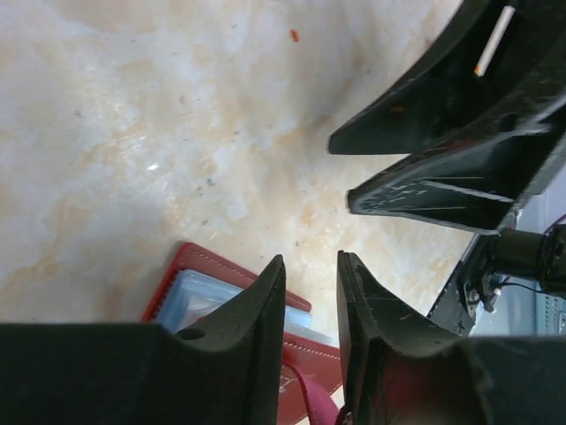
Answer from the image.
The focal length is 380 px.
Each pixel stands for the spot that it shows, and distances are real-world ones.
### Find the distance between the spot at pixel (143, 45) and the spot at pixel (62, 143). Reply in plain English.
The spot at pixel (143, 45) and the spot at pixel (62, 143) are 2.0 in apart.

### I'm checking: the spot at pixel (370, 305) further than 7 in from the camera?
no

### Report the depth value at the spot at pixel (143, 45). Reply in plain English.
The spot at pixel (143, 45) sits 6.1 in from the camera.

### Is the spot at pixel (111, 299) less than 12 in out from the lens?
yes

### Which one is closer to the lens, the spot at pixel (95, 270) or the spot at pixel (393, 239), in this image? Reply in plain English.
Of the spot at pixel (95, 270) and the spot at pixel (393, 239), the lower depth value goes to the spot at pixel (95, 270).

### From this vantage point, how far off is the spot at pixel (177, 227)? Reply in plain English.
The estimated depth of the spot at pixel (177, 227) from the camera is 7.0 in.

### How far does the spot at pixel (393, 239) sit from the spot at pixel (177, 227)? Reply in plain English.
In the real scene, the spot at pixel (177, 227) and the spot at pixel (393, 239) are separated by 7.9 in, point to point.

